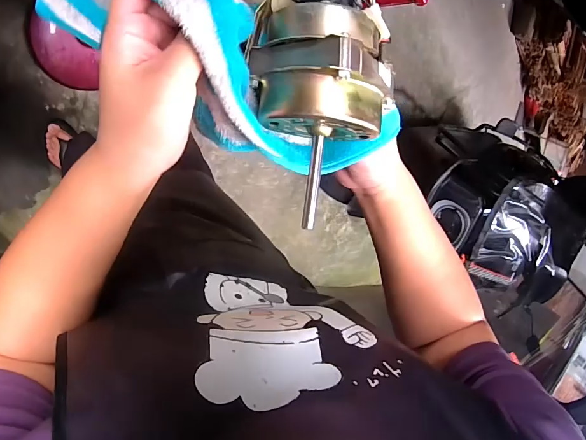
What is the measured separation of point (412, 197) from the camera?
0.353 metres

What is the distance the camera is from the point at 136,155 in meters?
0.209

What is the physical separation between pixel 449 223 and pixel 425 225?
3.821ft

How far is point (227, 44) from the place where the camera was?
18.9cm

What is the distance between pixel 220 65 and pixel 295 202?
63.53 inches

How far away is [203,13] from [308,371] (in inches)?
8.42

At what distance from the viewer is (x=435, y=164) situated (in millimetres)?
1449

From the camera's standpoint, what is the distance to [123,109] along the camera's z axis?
19.4 centimetres

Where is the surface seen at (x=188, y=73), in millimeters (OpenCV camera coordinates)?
(-54, -79, 195)

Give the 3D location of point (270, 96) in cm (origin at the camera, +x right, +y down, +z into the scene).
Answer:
(-1.2, -7.3, 22.8)

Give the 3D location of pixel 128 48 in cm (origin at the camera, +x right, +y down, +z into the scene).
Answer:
(-8.7, -9.5, 18.6)

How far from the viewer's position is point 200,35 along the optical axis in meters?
0.181

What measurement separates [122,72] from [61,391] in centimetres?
18.5

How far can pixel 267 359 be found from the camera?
0.775ft

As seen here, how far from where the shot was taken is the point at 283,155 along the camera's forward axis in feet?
0.893

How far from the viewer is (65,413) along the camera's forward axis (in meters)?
0.169
